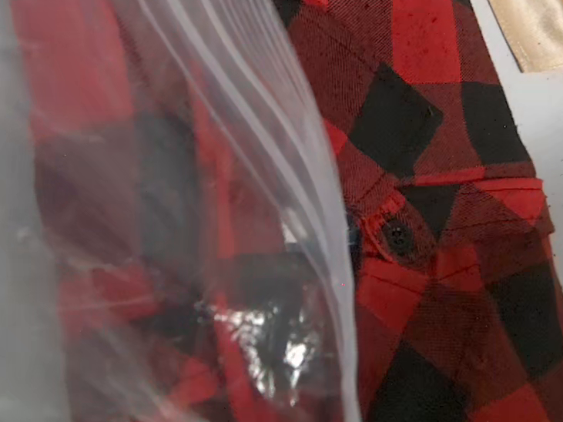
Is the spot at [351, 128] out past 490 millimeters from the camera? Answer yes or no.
No
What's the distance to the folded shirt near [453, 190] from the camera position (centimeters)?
It's roughly 21.7 centimeters from the lens.
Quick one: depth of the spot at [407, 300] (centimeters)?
I'd estimate 20.5 centimeters.
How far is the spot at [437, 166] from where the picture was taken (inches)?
About 8.5 inches.
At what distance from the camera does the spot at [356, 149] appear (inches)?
Approximately 8.2 inches.
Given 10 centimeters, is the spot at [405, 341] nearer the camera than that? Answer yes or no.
No
